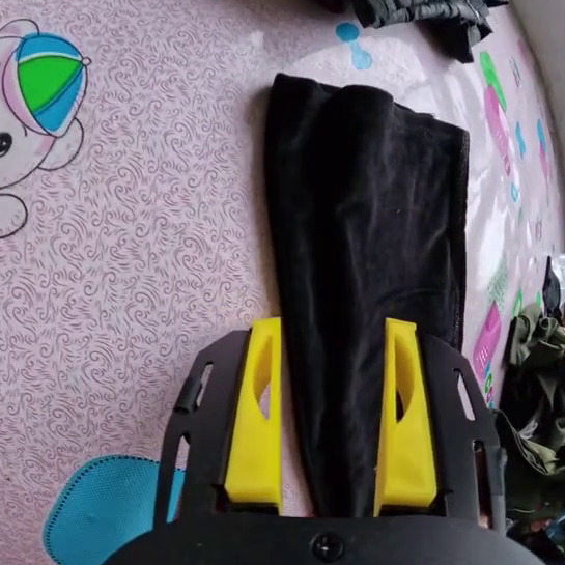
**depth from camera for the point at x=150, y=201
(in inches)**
approx. 6.3 in

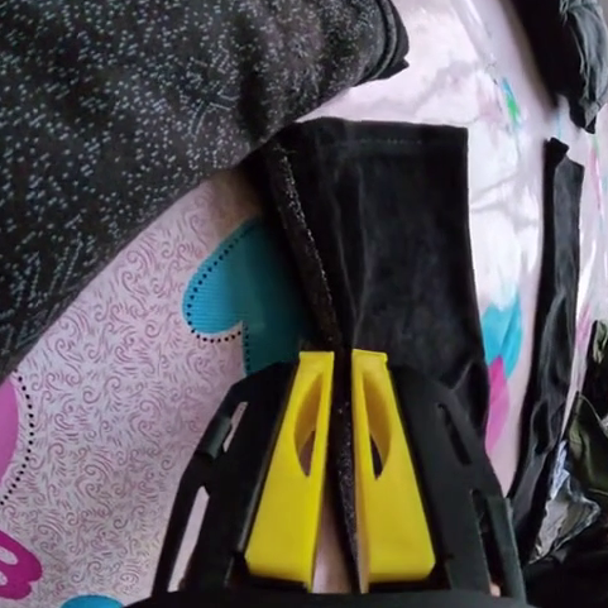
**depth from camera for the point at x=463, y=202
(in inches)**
approx. 10.8 in

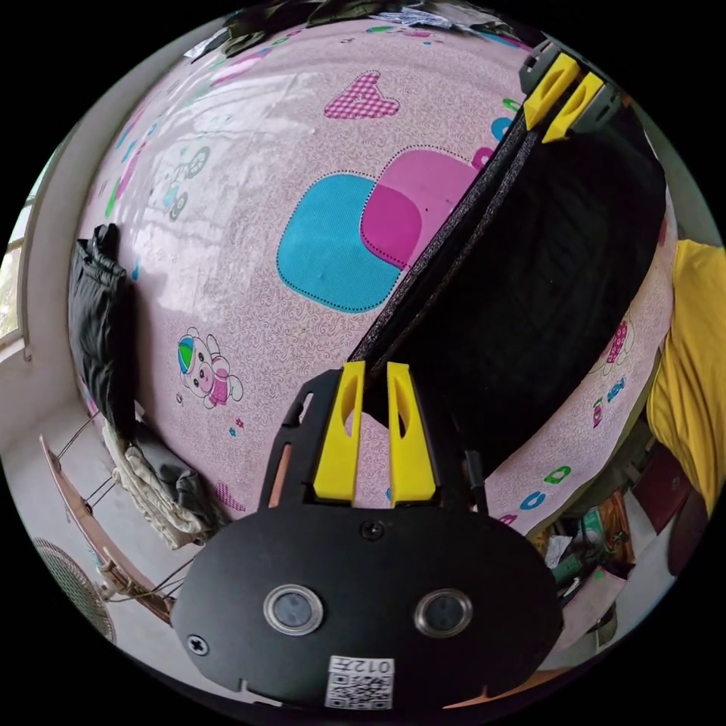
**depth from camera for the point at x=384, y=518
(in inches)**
approx. 2.0 in

